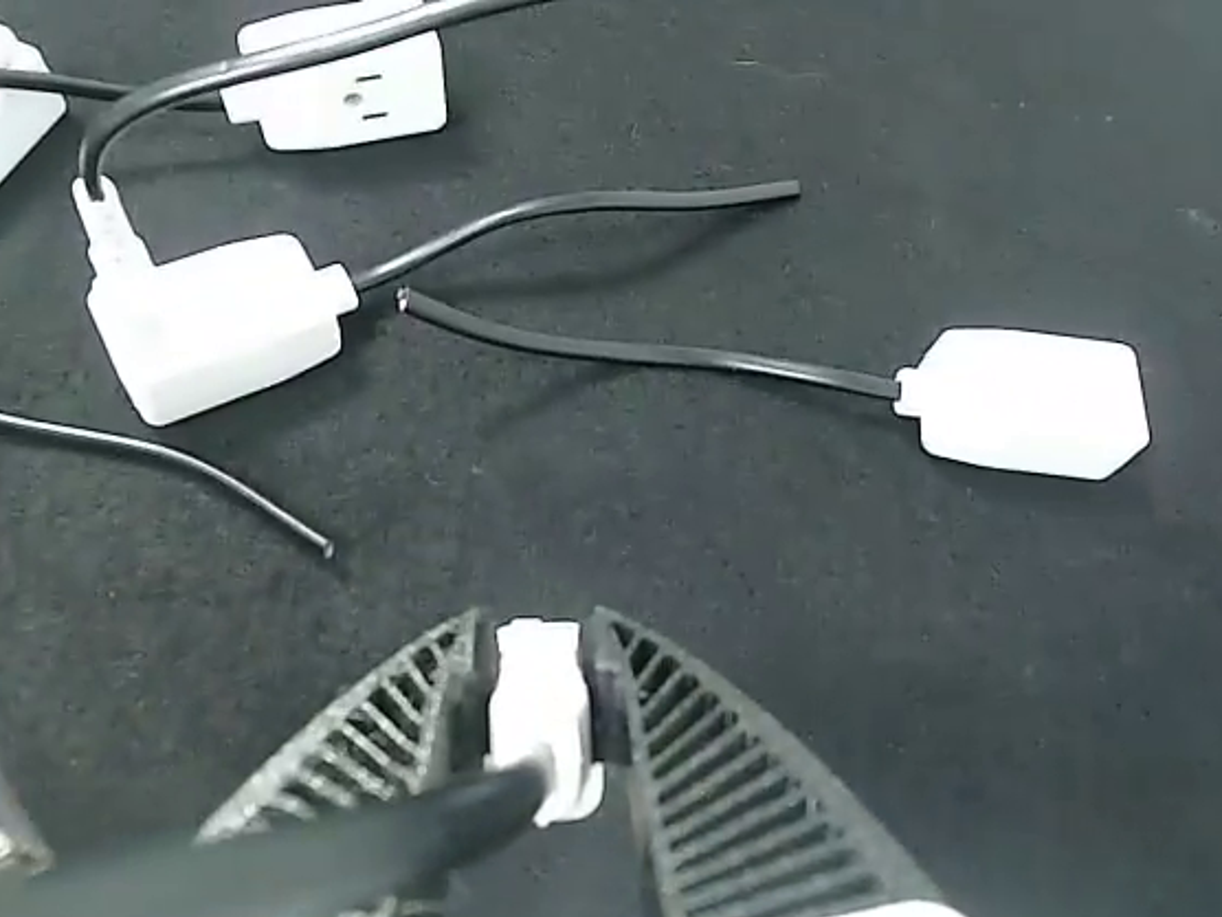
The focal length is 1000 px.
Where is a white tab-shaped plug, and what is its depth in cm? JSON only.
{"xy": [1025, 401], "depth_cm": 22.8}
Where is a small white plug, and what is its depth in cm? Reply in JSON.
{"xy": [209, 328], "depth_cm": 22.2}
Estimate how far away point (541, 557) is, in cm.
22.5
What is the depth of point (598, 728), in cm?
12.2
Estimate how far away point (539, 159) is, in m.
0.275
